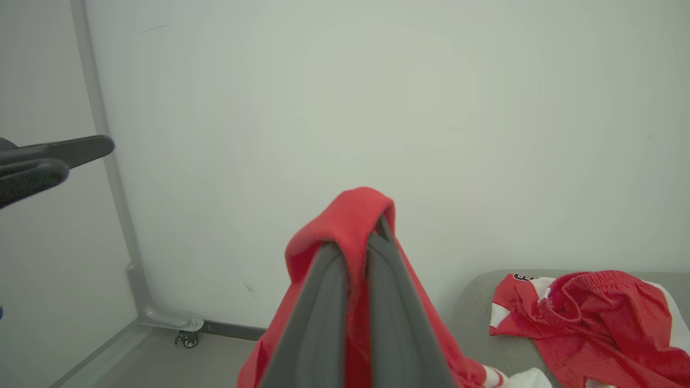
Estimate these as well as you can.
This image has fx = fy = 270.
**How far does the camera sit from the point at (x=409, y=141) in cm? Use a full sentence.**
Seen from the camera, the point at (x=409, y=141) lies at a depth of 52.5 cm.

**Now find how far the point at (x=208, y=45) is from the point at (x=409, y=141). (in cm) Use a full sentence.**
Measured in 3D, the distance from the point at (x=409, y=141) to the point at (x=208, y=45) is 46.0 cm.

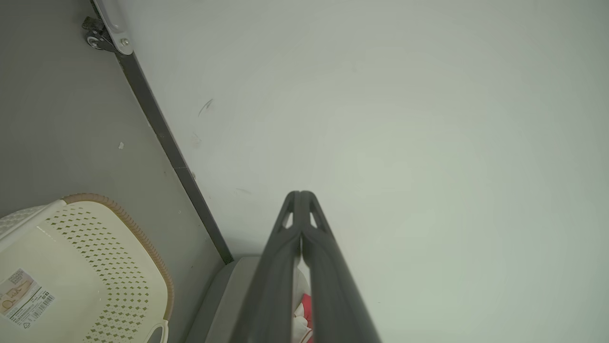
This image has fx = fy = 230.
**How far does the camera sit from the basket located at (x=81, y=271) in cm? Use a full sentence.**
Seen from the camera, the basket located at (x=81, y=271) lies at a depth of 39.3 cm.

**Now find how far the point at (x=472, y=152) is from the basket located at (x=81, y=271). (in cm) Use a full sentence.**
Measured in 3D, the distance from the basket located at (x=81, y=271) to the point at (x=472, y=152) is 84.1 cm.

